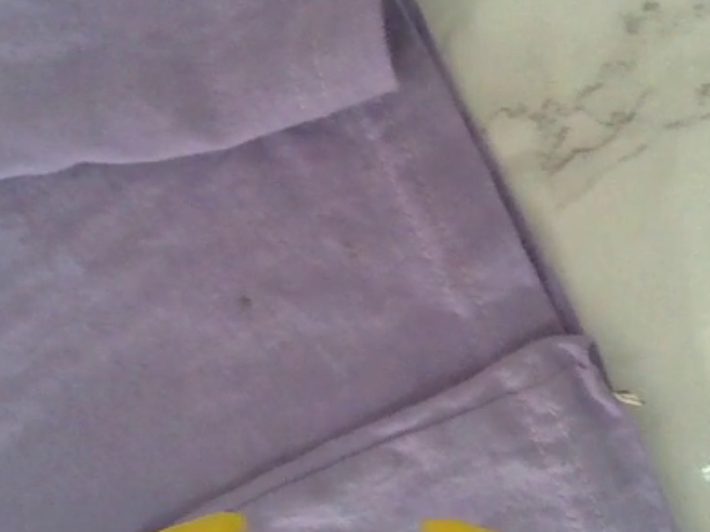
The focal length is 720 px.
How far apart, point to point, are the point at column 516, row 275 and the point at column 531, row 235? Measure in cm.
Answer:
approx 1.0 cm
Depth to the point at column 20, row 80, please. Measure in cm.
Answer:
Estimated at 18.9 cm.
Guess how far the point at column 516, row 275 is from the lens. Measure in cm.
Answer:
Maybe 17.1 cm.
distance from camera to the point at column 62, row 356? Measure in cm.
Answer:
Looks like 19.4 cm.
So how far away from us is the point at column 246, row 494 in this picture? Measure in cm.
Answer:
Its depth is about 18.8 cm.
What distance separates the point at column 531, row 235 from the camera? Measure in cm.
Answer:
About 17.0 cm.
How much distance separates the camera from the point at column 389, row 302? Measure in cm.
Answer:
Somewhere near 17.7 cm.
